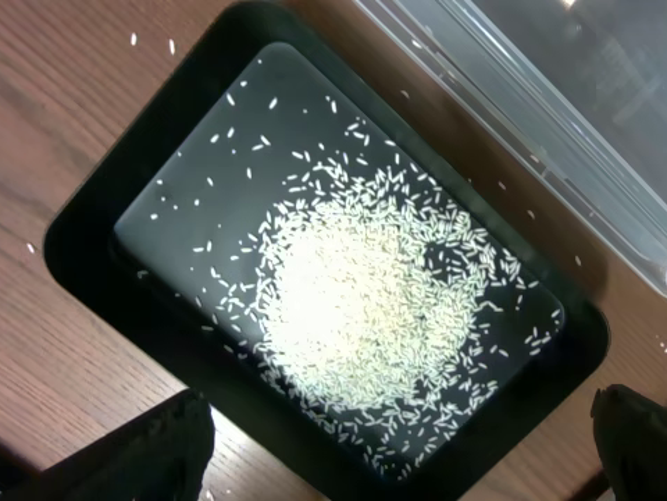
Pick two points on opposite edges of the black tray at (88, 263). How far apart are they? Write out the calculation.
Physical size ~ 27.8 cm
Edges: (138, 118), (524, 435)
Apparent size = sqrt((524 - 138)**2 + (435 - 118)**2) = 499 px
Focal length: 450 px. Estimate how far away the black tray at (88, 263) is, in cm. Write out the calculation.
Distance = focal length * physical size / apparent size = 450 * 27.8 / 499 = 25.1 cm
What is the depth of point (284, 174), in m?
0.265
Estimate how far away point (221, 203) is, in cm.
26.7
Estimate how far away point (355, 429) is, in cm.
29.5
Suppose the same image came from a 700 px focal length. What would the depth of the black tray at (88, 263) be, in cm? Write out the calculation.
Distance = focal length * physical size / apparent size = 700 * 27.8 / 499 = 39.0 cm
